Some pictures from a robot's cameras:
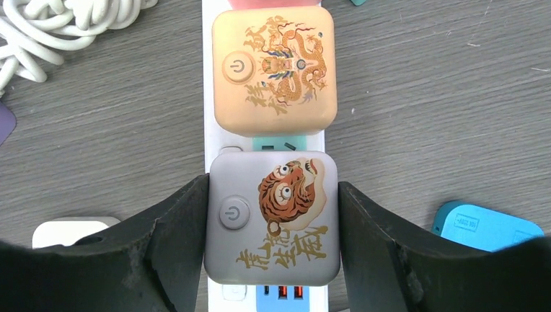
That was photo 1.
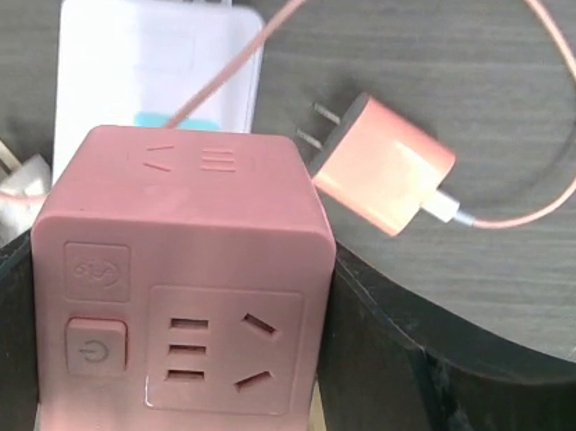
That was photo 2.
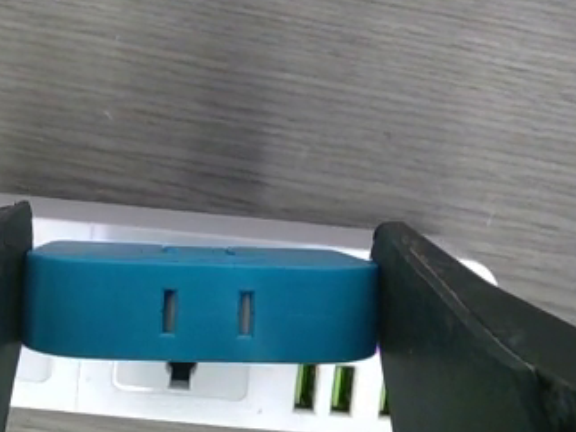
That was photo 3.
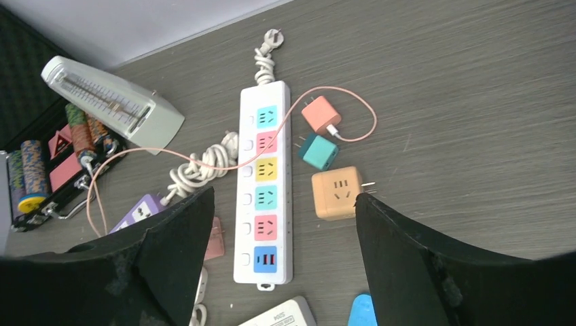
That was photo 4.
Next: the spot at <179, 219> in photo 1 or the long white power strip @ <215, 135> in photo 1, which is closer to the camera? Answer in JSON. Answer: {"answer": "spot at <179, 219> in photo 1"}
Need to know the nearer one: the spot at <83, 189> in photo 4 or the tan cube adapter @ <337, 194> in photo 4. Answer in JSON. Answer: {"answer": "tan cube adapter @ <337, 194> in photo 4"}
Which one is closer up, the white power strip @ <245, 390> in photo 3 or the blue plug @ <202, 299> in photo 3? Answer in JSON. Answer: {"answer": "blue plug"}
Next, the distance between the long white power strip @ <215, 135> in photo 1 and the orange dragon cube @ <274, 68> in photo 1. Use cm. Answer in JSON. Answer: {"answer_cm": 7.7}
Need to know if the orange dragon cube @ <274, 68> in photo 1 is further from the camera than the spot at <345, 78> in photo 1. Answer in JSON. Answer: {"answer": false}
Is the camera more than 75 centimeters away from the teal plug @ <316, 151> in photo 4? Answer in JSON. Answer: {"answer": false}
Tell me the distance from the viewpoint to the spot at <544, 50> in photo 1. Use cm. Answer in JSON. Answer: {"answer_cm": 21.1}
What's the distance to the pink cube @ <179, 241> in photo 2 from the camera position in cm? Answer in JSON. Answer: {"answer_cm": 11.0}
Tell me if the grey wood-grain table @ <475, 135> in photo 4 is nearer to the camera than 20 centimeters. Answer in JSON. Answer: {"answer": false}
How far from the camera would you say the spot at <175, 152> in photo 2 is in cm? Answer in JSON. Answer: {"answer_cm": 14.0}
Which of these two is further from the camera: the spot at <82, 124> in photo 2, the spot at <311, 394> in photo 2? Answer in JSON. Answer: {"answer": "spot at <82, 124> in photo 2"}
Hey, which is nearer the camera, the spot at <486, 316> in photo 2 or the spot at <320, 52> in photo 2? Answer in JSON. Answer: {"answer": "spot at <320, 52> in photo 2"}
